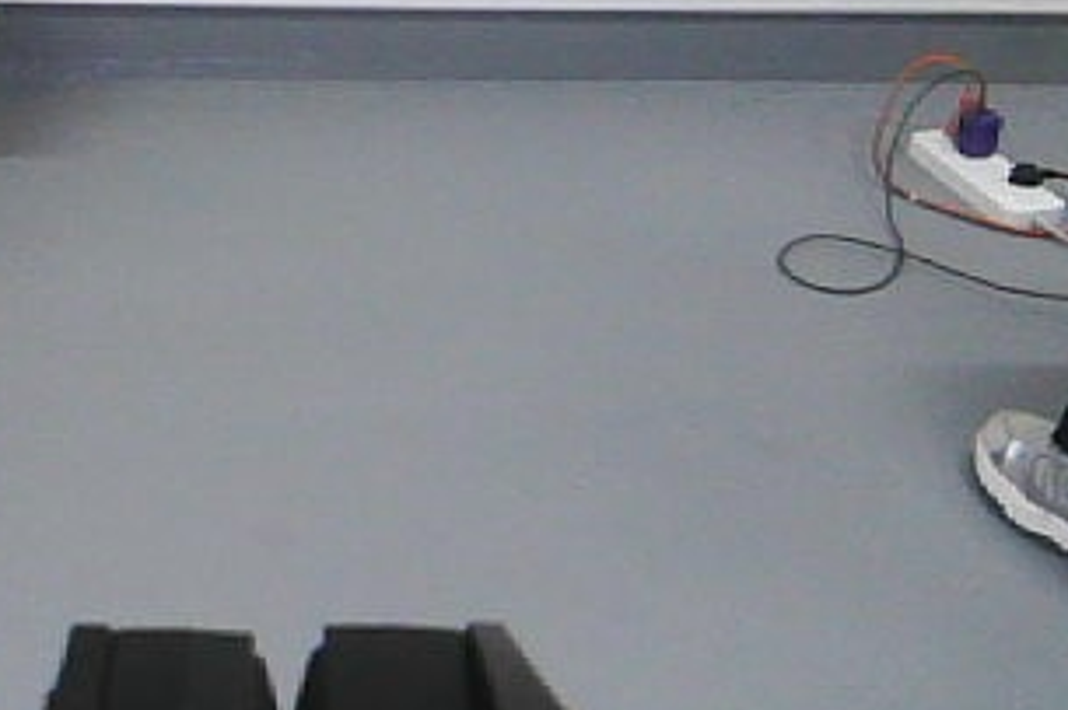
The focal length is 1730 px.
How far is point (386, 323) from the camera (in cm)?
187.4
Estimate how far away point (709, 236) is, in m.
2.052
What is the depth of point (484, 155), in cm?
222.4
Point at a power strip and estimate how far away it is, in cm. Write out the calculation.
Position in the image: (975, 183)
Opposite edges: (907, 143), (1057, 218)
Apparent size = √((1057 − 907)² + (218 − 143)²) = 168 px
Physical size ≈ 20.7 cm
Depth = focal length × physical size ÷ apparent size = 1730 × 20.7 ÷ 168 = 213.2 cm
